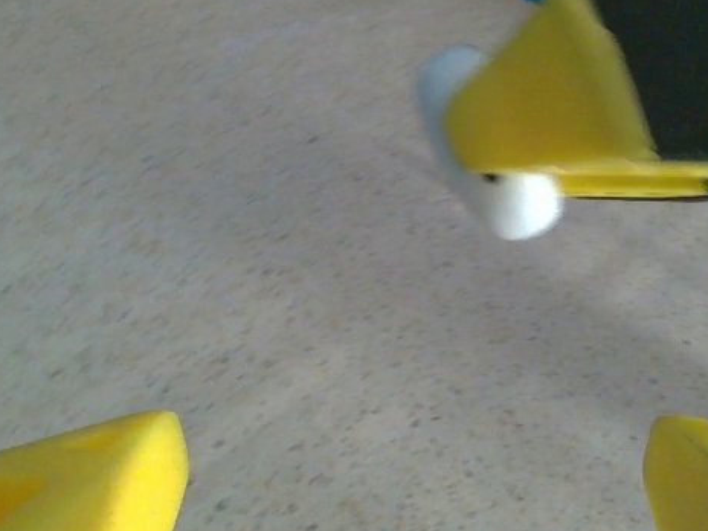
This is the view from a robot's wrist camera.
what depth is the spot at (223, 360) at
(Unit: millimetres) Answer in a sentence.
That's 295 millimetres.
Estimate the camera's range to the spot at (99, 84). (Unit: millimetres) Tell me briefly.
Roughly 392 millimetres.
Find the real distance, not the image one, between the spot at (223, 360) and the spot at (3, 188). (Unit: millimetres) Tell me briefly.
Close to 152 millimetres.
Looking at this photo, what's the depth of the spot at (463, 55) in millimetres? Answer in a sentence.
It's roughly 129 millimetres from the lens.
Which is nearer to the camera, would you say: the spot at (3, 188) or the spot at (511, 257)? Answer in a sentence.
The spot at (3, 188) is nearer the lens.
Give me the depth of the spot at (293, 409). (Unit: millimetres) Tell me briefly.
Roughly 288 millimetres.
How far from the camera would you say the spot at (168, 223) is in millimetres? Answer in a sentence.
It's about 337 millimetres away.
